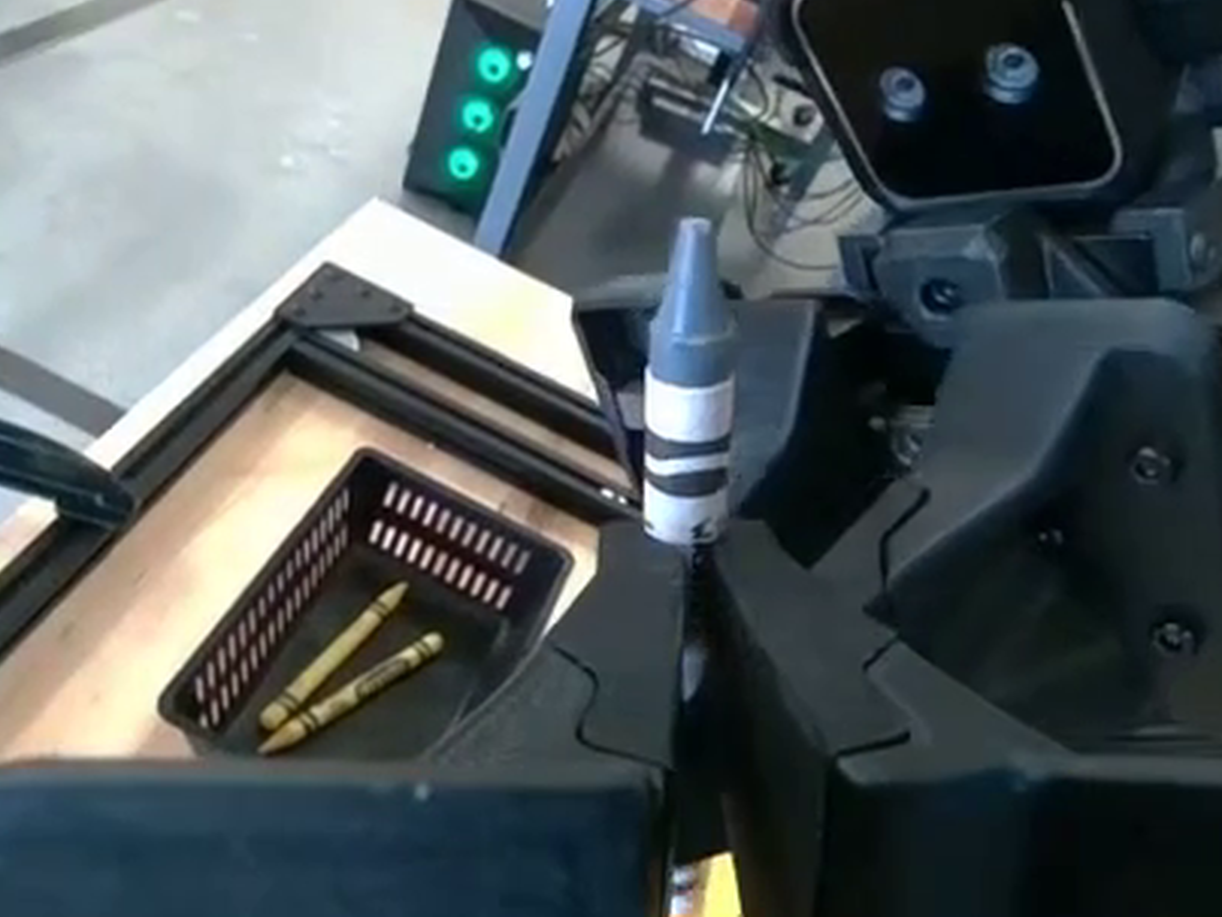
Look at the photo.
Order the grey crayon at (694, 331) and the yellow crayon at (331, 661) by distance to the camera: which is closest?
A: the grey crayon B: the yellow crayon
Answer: A
